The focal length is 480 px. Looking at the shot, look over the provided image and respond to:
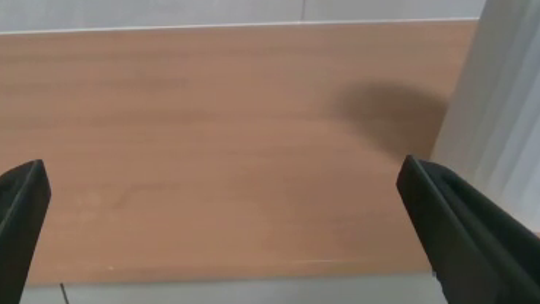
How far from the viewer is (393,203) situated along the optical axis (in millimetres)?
478

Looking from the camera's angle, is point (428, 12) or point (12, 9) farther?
point (428, 12)

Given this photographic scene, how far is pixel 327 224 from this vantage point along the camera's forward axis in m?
0.44

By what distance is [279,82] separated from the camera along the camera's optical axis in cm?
69.7

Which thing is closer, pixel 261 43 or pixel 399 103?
pixel 399 103

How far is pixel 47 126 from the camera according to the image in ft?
1.81

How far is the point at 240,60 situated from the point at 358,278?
0.43 m

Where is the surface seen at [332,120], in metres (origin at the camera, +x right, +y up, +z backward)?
(0.074, 0.038, -0.611)

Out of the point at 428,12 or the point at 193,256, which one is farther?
the point at 428,12

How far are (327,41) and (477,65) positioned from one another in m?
0.43

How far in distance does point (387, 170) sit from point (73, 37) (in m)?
0.59

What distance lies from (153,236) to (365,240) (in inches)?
7.40

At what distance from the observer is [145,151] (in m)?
0.52

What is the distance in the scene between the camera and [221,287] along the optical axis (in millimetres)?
406

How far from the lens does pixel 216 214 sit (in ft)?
1.45

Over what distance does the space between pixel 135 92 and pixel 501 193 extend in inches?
17.71

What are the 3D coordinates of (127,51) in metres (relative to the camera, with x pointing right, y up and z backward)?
(-0.234, 0.164, -0.760)

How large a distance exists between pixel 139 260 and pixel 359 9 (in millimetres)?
700

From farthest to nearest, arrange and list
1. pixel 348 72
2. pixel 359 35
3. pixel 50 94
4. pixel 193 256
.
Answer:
pixel 359 35 → pixel 348 72 → pixel 50 94 → pixel 193 256

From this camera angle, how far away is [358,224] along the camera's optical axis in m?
0.45

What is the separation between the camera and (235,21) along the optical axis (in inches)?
35.21

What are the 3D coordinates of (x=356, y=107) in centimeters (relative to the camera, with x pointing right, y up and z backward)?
(10.9, 5.6, -64.6)

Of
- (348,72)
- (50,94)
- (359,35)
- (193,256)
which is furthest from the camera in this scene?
(359,35)
